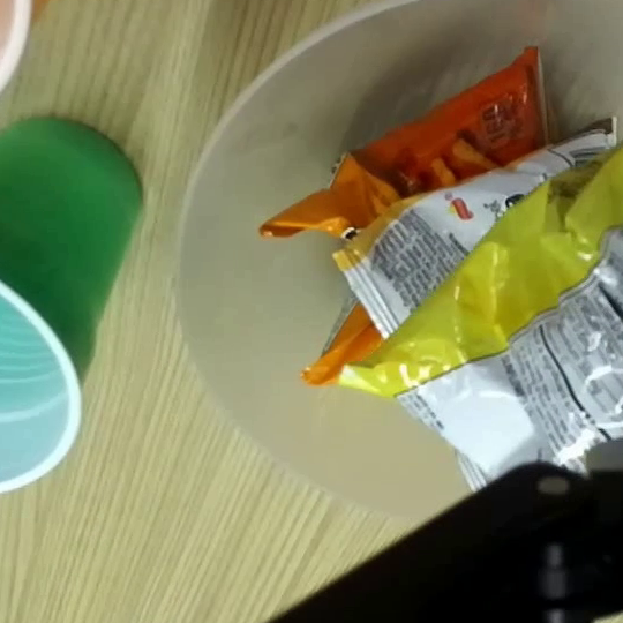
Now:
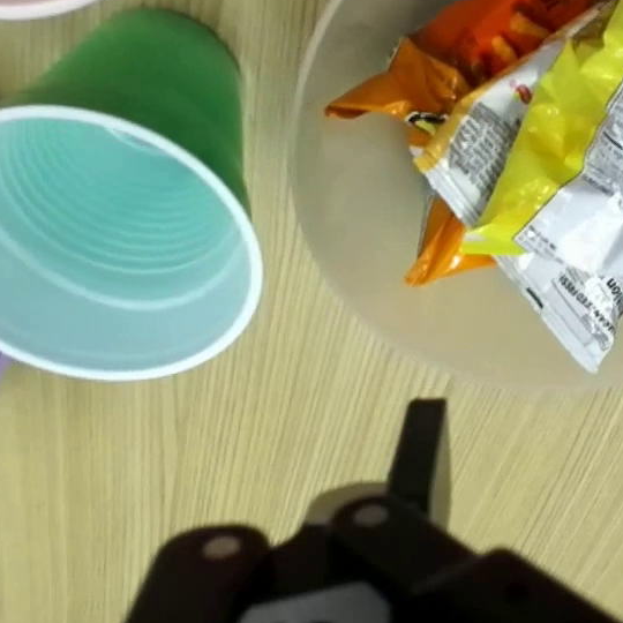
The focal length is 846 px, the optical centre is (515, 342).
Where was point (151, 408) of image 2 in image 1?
[12, 497]
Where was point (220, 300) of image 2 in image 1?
[40, 429]
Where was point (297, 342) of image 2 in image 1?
[172, 452]
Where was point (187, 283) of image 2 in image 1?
[24, 400]
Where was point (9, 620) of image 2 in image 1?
out of view
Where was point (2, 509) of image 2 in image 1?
out of view
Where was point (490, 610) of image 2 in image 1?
on the gripper
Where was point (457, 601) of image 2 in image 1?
on the gripper
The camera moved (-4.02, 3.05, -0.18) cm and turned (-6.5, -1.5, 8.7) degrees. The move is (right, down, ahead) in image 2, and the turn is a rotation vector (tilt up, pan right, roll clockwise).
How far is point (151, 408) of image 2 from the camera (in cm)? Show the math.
Same point in image 1: (12, 497)
Lens distortion: small
With the camera's turn undone = (12, 497) rotated by (6.5, 1.5, -8.7) degrees = (71, 468)
Disparity in x = 71 - 151 = -80 px
Pixels from centre = 71 - 515 = -444 px
Depth = (focal length · move right - pixels from centre · move ahead) / disparity = (846 · (-4.02) - (-444) · (-0.18)) / (-80) = (-3400.92 - 79.92) / (-80) = -3480.84 / (-80) = 43.5 cm
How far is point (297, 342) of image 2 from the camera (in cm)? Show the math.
Same point in image 1: (172, 452)
Lens distortion: small
With the camera's turn undone = (172, 452) rotated by (6.5, 1.5, -8.7) degrees = (214, 403)
Disparity in x = 214 - 297 = -83 px
Pixels from centre = 214 - 515 = -301 px
Depth = (focal length · move right - pixels from centre · move ahead) / disparity = (846 · (-4.02) - (-301) · (-0.18)) / (-83) = (-3400.92 - 54.18) / (-83) = -3455.1 / (-83) = 41.6 cm
